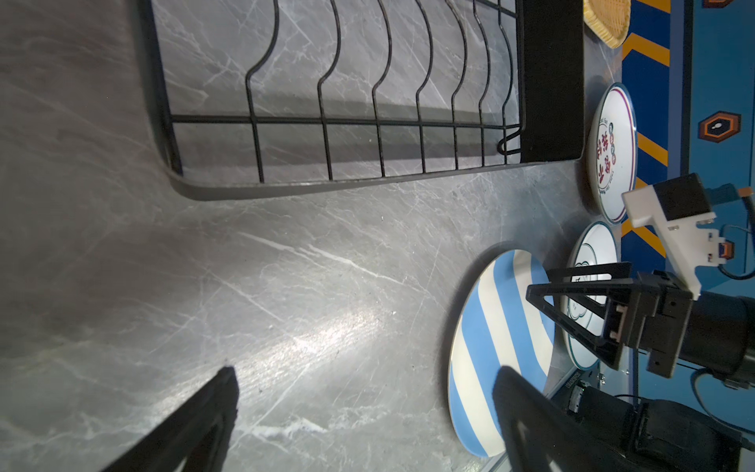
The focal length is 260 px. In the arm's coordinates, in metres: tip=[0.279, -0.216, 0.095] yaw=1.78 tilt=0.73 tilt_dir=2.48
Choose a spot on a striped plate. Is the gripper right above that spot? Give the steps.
Striped plate: pixel (504, 333)
Spot straight below the gripper: (295, 316)
Gap right in the image ≈ 0.234 m
Gap up in the image ≈ -0.060 m
Image right, in the arm's axes = (cos(yaw), sin(yaw)) = (cos(1.78), sin(1.78)) = (-0.208, 0.978)
Image up, in the arm's axes = (-sin(yaw), cos(yaw)) = (-0.978, -0.208)
Move = gap right × image right + gap up × image up = 0.234 × (-0.208, 0.978) + (-0.060) × (-0.978, -0.208) = (0.010, 0.241) m
New position = tip + move = (0.279, -0.216) + (0.010, 0.241) = (0.289, 0.025) m
Distance to move = √(0.010² + 0.241²) = 0.241 m
Lined up (within 0.02 m)? 0.241 ≥ 0.02, so no
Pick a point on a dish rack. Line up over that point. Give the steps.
Dish rack: pixel (549, 130)
Spot straight below the gripper: (295, 316)
Gap right in the image ≈ 0.213 m
Gap up in the image ≈ 0.131 m
Image right, in the arm's axes = (cos(yaw), sin(yaw)) = (cos(1.78), sin(1.78)) = (-0.208, 0.978)
Image up, in the arm's axes = (-sin(yaw), cos(yaw)) = (-0.978, -0.208)
Move = gap right × image right + gap up × image up = 0.213 × (-0.208, 0.978) + 0.131 × (-0.978, -0.208) = (-0.172, 0.181) m
New position = tip + move = (0.279, -0.216) + (-0.172, 0.181) = (0.107, -0.035) m
Distance to move = √((-0.172)² + 0.181²) = 0.250 m
Lined up to begin with (within 0.02 m)? 0.250 ≥ 0.02, so no
